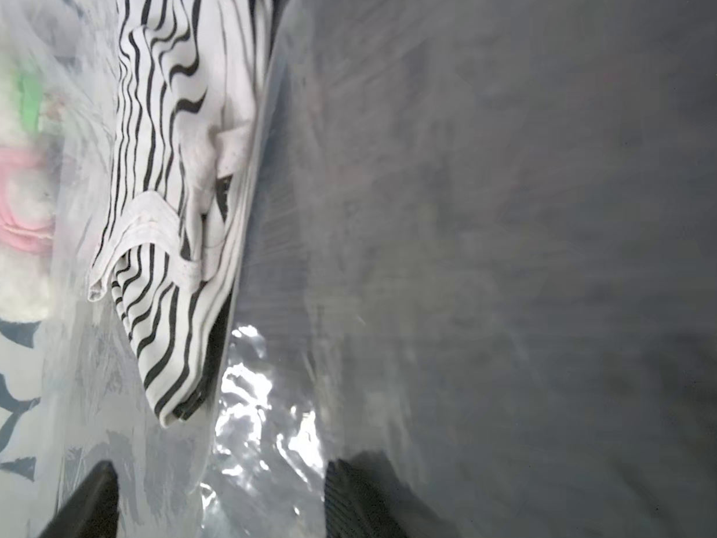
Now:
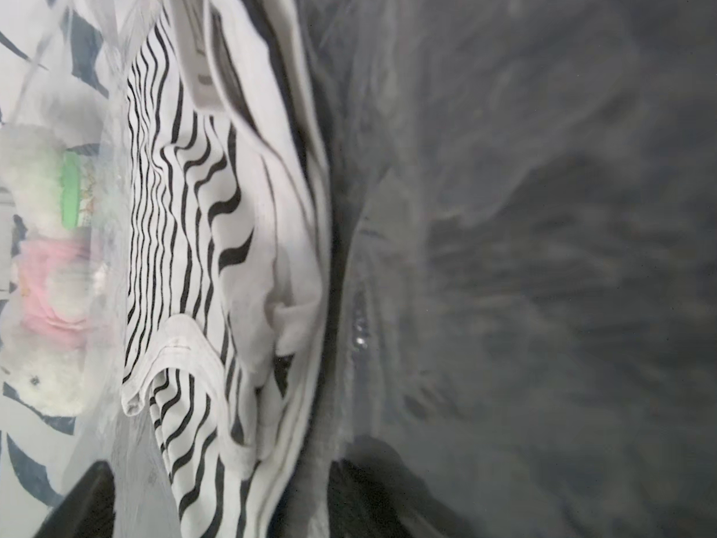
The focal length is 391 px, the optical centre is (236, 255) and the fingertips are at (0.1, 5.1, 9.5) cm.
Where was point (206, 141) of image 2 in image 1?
[173, 20]
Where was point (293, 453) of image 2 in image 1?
[232, 270]
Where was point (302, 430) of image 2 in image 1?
[240, 249]
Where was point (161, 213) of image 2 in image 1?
[127, 104]
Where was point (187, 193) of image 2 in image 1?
[153, 71]
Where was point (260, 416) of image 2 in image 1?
[205, 239]
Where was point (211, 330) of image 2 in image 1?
[170, 193]
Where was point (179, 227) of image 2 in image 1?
[144, 111]
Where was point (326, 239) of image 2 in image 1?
[261, 74]
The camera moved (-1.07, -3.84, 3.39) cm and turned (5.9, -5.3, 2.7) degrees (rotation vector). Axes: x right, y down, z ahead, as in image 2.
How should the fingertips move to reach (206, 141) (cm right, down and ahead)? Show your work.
In image 1: (173, 20)
Lens distortion: small, but non-square pixels can throw off triangulation
Depth by eye ≈ 14.1 cm
Right of the camera ≈ -1.1 cm
Down from the camera ≈ -3.9 cm
Offset = (right, down, depth) − fingertips = (-1.1, -3.9, 14.1) − (0.1, 5.1, 9.5) = (-1.2, -9.0, 4.6) cm
Between the fingers? no
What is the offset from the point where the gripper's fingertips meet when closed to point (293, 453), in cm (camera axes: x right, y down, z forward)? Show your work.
In image 1: (232, 270)
Lens distortion: small, but non-square pixels can throw off triangulation
Depth by eye ≈ 10.9 cm
Right of the camera ≈ 1.6 cm
Down from the camera ≈ 5.1 cm
Offset = (right, down, depth) − fingertips = (1.6, 5.1, 10.9) − (0.1, 5.1, 9.5) = (1.5, 0.0, 1.4) cm
Between the fingers? maybe
